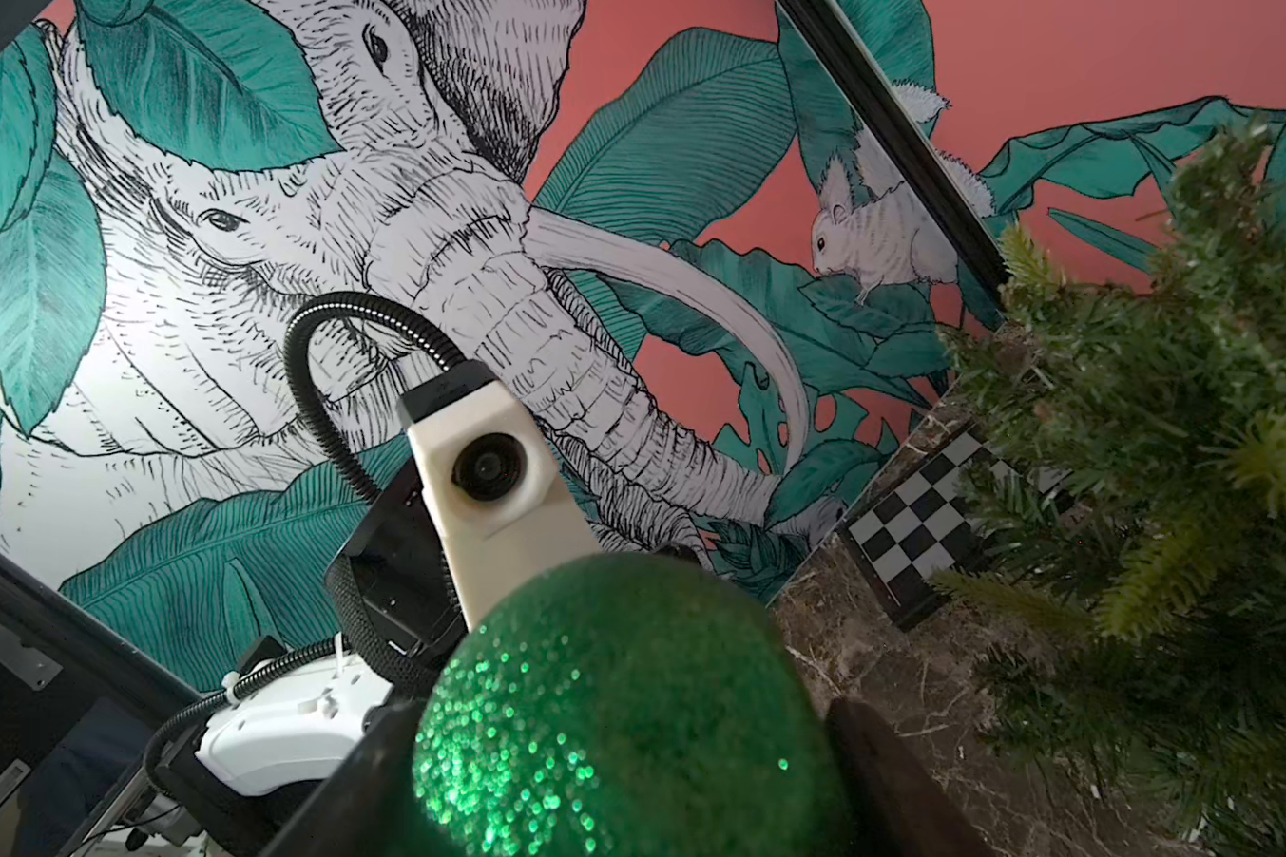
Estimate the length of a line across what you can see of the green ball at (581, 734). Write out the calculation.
Actual size ~ 4.8 cm
Opposite edges: (418, 734), (824, 734)
Apparent size = 824 - 418 = 406 px
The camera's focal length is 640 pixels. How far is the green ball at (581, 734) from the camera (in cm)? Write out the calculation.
Distance = focal length * actual size / apparent size = 640 * 4.8 / 406 = 7.6 cm
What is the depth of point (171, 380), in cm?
63.8
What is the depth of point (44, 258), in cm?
59.6
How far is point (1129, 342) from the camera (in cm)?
18.4
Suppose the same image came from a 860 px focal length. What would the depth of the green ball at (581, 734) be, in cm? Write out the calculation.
Distance = focal length * actual size / apparent size = 860 * 4.8 / 406 = 10.2 cm
